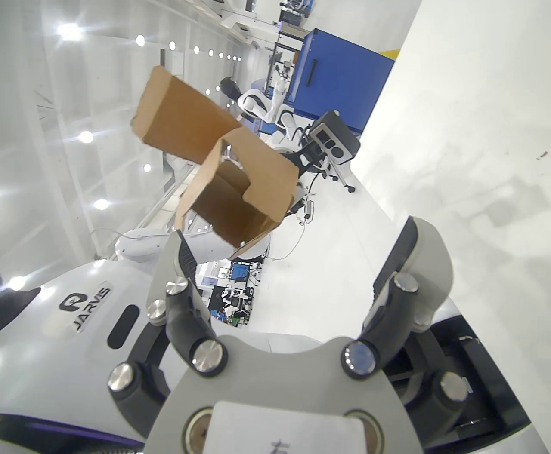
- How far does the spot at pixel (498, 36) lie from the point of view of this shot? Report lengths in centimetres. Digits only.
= 28.7
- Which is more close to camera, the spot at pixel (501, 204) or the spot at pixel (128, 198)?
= spot at pixel (501, 204)
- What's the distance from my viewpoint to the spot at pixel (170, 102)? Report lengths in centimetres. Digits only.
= 16.8
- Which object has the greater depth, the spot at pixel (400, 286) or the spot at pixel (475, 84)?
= spot at pixel (475, 84)
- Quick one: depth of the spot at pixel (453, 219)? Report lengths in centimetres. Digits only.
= 31.5
